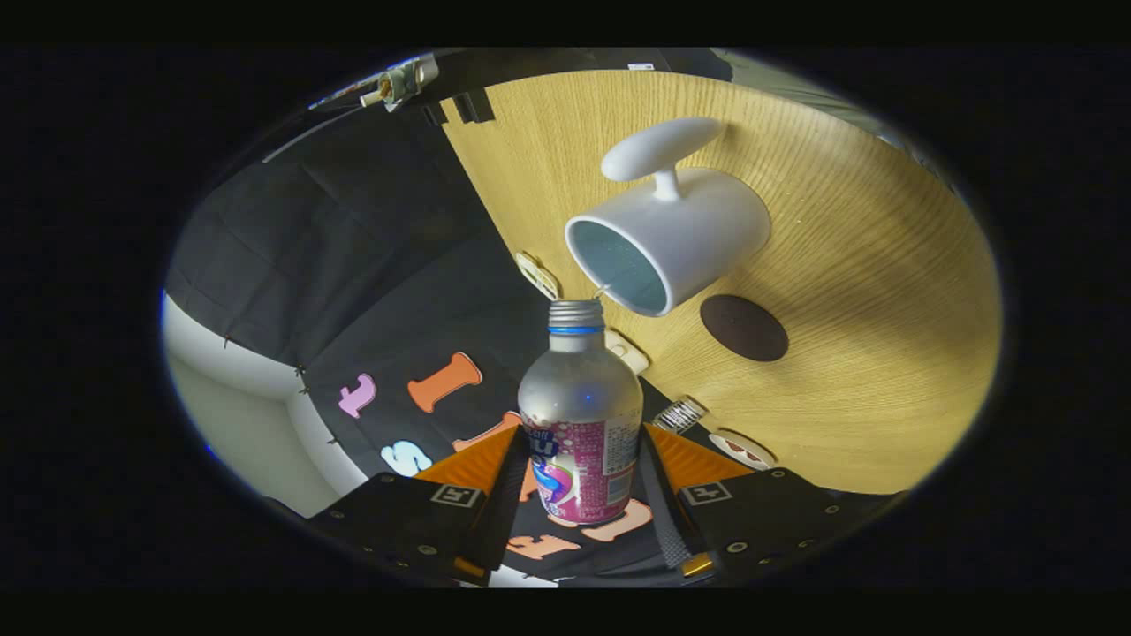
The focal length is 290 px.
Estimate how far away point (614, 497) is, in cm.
12.5
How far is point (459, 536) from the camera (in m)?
0.052
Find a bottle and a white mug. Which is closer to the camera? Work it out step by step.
Bottle: at (579, 387), depth ≈ 11.6 cm
White mug: at (681, 219), depth ≈ 9.2 cm
Compare the depths: 9.2 < 11.6
Closer: white mug
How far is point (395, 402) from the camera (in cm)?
74.5
